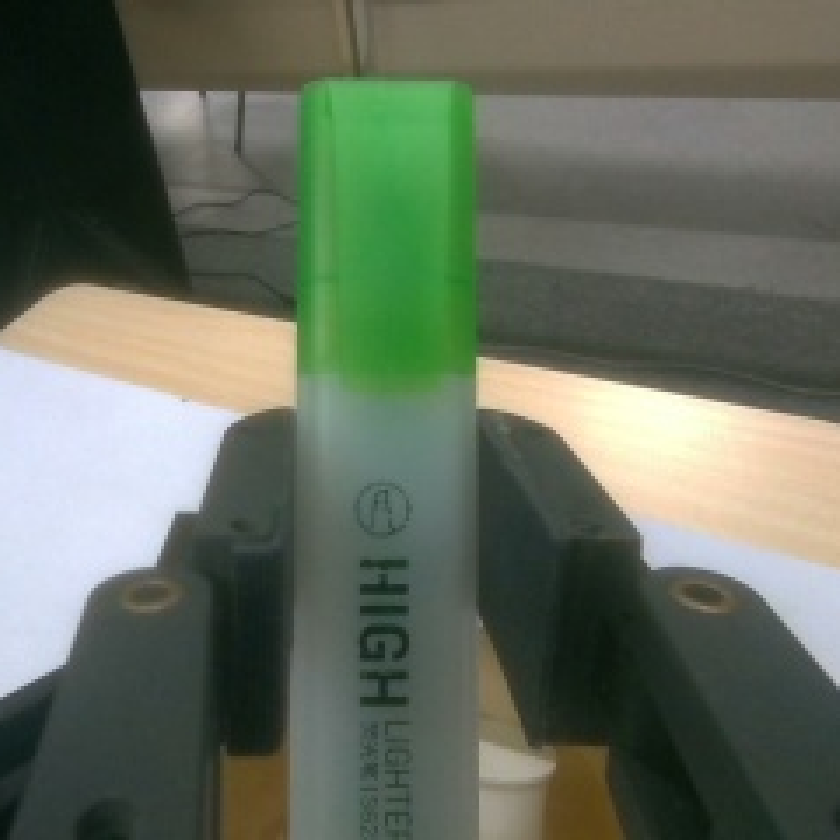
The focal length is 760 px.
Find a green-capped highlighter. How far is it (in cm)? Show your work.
Location: (383, 743)
Edge pixels: (299, 460), (474, 460)
Size in the image = 474 - 299 = 175 px
Actual size: about 1.9 cm
Depth = focal length * actual size / size in the image = 760 * 1.9 / 175 = 8.3 cm
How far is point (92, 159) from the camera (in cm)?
126.6
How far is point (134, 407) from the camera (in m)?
0.40
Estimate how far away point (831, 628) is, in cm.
24.8
